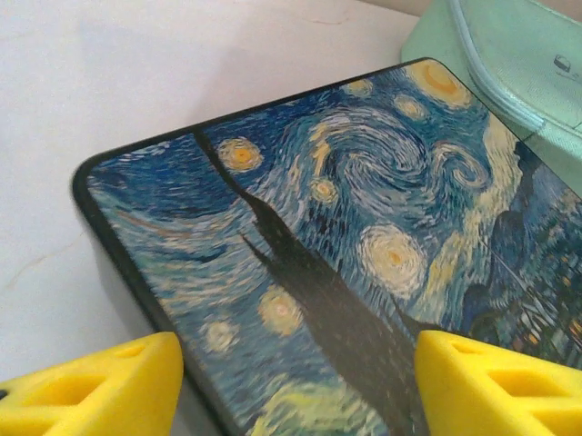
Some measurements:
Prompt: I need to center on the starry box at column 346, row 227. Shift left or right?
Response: right

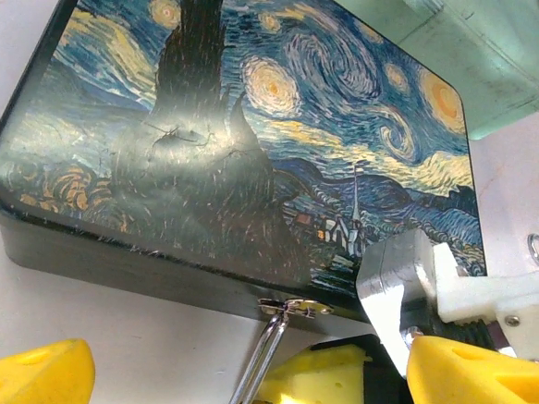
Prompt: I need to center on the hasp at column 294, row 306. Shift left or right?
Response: right

